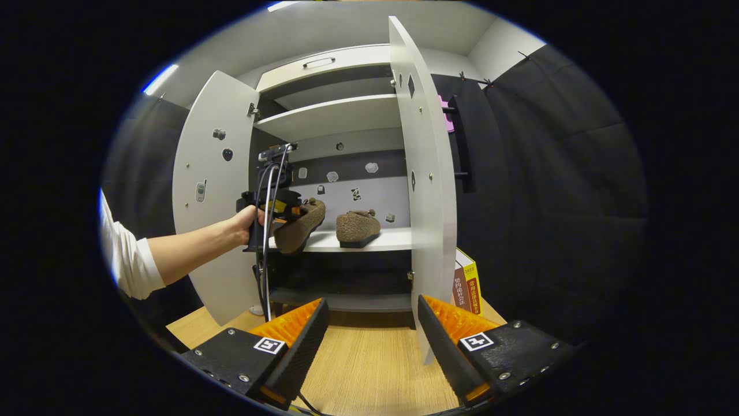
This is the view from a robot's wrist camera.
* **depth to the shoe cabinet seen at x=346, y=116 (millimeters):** 531
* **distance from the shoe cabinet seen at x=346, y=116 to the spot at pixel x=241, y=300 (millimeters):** 749
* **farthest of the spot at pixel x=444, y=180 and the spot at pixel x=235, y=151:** spot at pixel x=235, y=151
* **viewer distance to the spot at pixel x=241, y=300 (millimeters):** 393
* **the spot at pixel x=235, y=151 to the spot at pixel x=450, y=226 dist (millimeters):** 566
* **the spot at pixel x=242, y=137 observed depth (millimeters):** 415
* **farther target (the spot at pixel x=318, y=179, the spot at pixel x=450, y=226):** spot at pixel x=318, y=179
